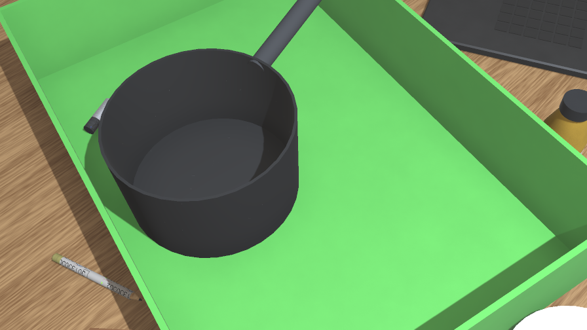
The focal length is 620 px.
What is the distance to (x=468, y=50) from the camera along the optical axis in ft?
2.703

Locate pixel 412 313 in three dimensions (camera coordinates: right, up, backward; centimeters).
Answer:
(11.7, -14.7, -61.4)

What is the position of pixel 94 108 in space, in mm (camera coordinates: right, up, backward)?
(-254, 72, -795)

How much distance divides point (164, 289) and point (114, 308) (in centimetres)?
5.4

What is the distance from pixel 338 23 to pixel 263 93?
219 millimetres

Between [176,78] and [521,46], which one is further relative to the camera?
[521,46]

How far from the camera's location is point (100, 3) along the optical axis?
2.633 ft

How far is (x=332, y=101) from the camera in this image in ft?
2.570

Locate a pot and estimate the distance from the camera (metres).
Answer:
[208, 145], 0.746 metres

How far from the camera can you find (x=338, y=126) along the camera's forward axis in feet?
2.490

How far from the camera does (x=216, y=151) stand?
740 millimetres

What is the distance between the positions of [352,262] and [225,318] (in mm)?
142

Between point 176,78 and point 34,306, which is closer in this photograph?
point 34,306

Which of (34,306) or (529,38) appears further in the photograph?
(529,38)

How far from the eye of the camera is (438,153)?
2.389 ft

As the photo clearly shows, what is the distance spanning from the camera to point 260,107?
2.395ft

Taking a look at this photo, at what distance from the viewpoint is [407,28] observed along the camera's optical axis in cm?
72.0

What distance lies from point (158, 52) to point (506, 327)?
56.0cm

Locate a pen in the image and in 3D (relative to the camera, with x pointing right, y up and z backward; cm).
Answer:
(95, 277), at (-20.6, -11.7, -64.7)
